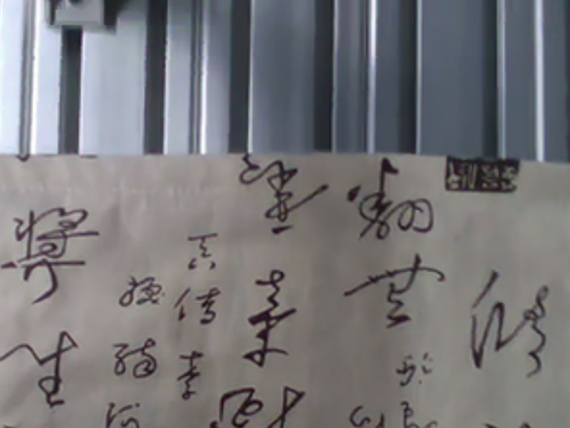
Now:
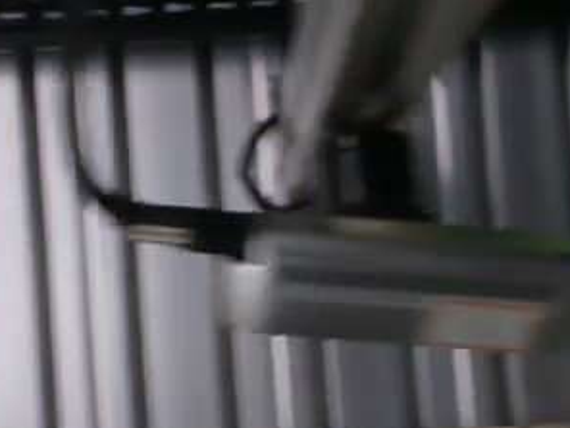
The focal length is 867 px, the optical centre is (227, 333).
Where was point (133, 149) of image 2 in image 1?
out of view
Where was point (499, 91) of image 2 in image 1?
out of view
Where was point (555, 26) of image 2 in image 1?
out of view
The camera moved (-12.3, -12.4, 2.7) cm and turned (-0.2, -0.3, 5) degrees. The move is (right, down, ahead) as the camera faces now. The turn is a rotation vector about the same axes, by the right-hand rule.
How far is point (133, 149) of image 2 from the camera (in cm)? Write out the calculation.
Match in image 1: out of view, so can't triangulate
Estimated depth ~ 38.8 cm
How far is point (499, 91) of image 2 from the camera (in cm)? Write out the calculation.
Match in image 1: out of view, so can't triangulate
Estimated depth ~ 39.0 cm
